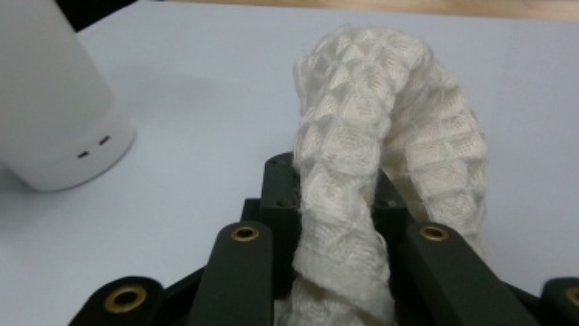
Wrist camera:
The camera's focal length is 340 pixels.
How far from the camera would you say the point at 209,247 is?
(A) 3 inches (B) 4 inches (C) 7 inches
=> C
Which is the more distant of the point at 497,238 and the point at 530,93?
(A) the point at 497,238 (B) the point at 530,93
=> B
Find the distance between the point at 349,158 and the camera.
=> 3 inches
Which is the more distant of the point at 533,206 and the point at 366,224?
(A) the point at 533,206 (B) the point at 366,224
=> A
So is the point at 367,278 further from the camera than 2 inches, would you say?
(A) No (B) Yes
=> B
